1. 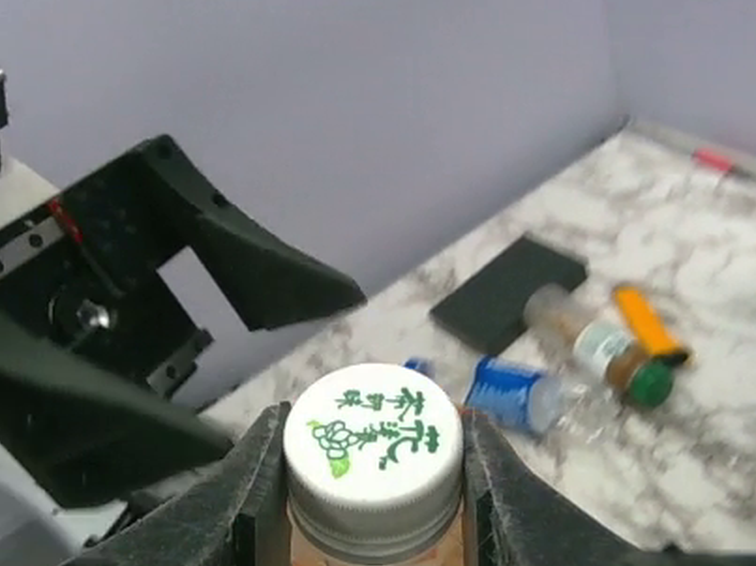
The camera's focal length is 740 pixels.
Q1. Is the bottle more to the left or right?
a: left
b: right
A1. b: right

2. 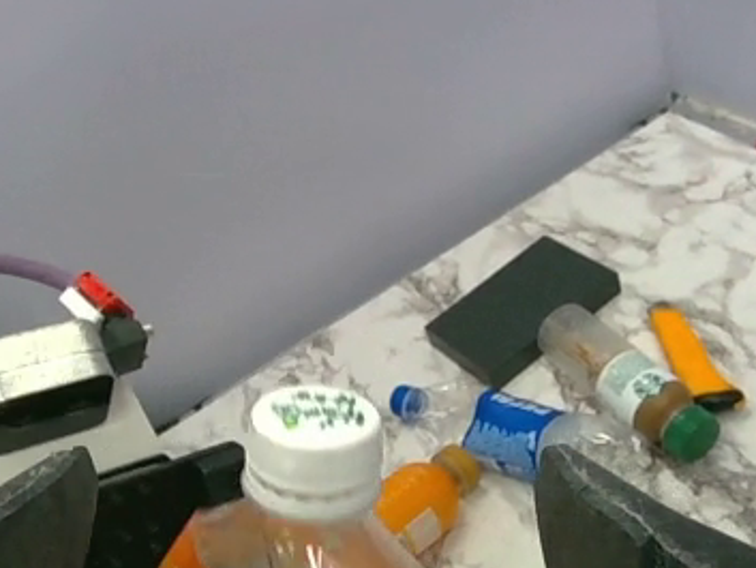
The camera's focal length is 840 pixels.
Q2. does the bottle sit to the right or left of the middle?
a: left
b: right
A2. b: right

